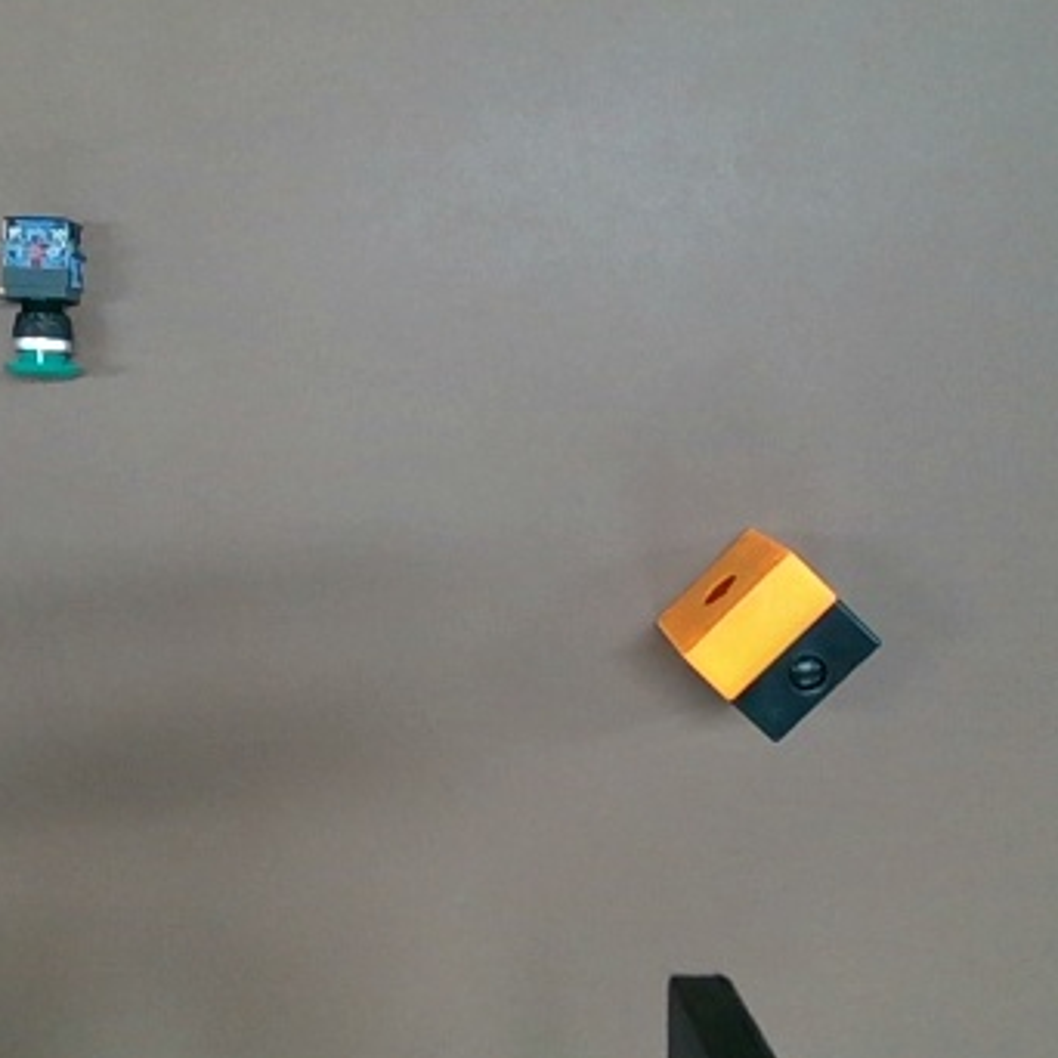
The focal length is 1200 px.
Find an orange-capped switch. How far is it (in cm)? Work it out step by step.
Pixel: (765, 629)
Edge pixels: (706, 571), (826, 691)
Apparent span = sqrt((826 - 706)^2 + (691 - 571)^2) = 170 px
Actual span ≈ 8.7 cm
Depth = focal length * actual span / apparent span = 1200 * 8.7 / 170 = 61.4 cm
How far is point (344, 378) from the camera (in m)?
0.631
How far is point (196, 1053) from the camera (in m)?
0.710
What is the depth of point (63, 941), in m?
0.698
